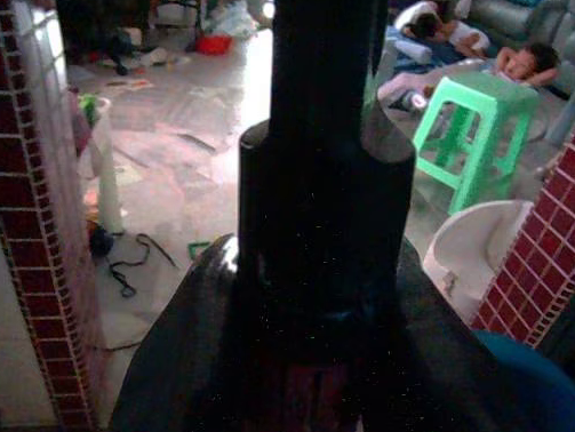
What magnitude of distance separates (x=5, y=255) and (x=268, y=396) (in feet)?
2.156

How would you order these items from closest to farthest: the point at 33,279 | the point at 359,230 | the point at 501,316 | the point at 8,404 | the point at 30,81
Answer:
the point at 359,230, the point at 30,81, the point at 33,279, the point at 8,404, the point at 501,316

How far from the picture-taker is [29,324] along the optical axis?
69.1 centimetres

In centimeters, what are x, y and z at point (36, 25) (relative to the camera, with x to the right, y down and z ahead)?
(-29.0, -22.0, 52.7)

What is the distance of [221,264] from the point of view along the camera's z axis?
7.3 centimetres

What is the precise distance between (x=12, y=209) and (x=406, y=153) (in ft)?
2.044

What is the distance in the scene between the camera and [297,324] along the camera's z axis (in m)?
0.066

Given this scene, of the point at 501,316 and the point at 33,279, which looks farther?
the point at 501,316

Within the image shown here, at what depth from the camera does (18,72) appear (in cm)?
48.4

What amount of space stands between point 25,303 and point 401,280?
0.728 meters

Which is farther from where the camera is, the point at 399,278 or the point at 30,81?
the point at 30,81

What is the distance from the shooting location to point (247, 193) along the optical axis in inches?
2.61

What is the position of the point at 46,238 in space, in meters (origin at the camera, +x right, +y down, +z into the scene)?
(-0.321, 0.030, 0.602)

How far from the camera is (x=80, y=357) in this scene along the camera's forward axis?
76.0cm

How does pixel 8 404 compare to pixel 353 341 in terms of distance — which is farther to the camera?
pixel 8 404

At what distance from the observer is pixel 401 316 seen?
0.226 feet

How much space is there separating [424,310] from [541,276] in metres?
1.005

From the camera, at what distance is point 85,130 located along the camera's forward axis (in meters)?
0.942

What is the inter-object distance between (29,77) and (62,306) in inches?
13.57

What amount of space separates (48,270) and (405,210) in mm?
672

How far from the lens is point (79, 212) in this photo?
0.749 metres

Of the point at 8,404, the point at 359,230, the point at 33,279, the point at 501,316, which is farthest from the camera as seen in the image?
the point at 501,316

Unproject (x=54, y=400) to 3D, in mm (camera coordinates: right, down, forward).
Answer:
(-420, 332, 806)
